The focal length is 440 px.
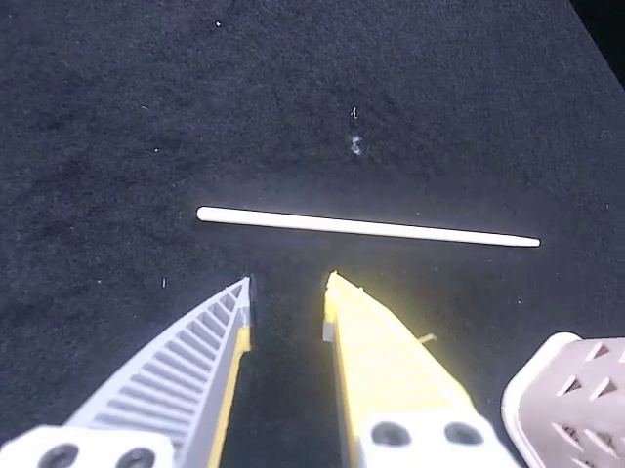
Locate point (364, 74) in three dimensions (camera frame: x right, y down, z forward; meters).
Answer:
(0.034, -0.082, 0.238)

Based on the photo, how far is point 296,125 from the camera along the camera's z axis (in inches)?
8.30

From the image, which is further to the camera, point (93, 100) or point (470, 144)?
point (470, 144)

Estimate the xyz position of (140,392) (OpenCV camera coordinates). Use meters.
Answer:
(-0.032, 0.032, 0.087)

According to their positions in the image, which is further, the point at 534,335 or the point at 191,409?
the point at 534,335

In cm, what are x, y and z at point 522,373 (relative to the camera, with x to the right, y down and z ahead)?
(11.1, 7.3, 22.4)

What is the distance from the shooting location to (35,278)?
0.15 m

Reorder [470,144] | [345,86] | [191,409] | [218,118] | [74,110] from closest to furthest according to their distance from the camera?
[191,409], [74,110], [218,118], [345,86], [470,144]

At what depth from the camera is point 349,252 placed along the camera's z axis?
0.669 ft

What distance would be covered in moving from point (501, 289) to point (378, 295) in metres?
0.08

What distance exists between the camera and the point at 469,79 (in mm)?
271

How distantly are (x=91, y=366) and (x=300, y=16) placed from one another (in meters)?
0.19

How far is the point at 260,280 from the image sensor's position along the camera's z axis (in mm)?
183

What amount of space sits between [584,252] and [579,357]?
83 millimetres

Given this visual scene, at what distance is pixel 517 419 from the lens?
8.28 inches

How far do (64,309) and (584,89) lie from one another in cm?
35.3

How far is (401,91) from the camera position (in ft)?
0.81

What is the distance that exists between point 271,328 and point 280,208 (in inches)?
2.05

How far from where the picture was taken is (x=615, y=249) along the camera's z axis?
0.935ft

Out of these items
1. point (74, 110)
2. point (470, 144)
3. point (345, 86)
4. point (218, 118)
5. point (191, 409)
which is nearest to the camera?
point (191, 409)

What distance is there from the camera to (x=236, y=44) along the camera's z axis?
0.688 ft

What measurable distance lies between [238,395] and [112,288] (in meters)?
0.06

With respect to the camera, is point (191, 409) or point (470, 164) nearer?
point (191, 409)
